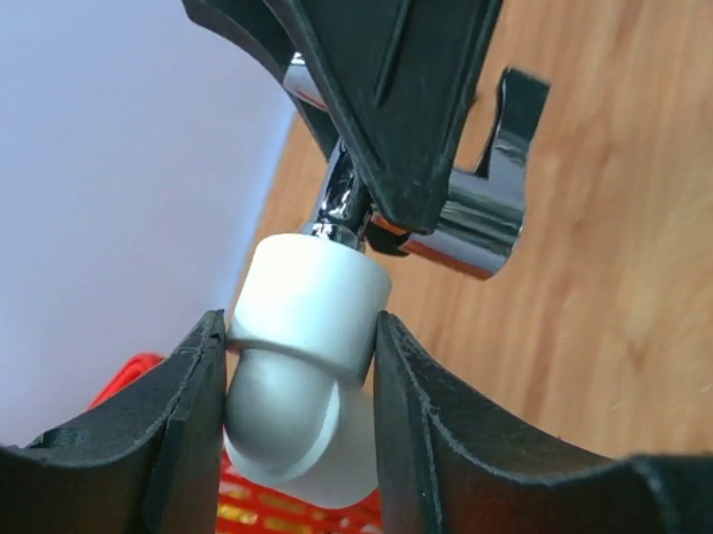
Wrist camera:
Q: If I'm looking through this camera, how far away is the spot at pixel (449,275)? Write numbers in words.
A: fifty-three centimetres
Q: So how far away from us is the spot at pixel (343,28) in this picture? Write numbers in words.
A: sixteen centimetres
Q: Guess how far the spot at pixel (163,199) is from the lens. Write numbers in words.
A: seventy-two centimetres
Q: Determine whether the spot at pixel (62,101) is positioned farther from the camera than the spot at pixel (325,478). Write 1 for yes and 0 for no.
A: 1
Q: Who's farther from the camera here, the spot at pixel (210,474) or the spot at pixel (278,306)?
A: the spot at pixel (278,306)
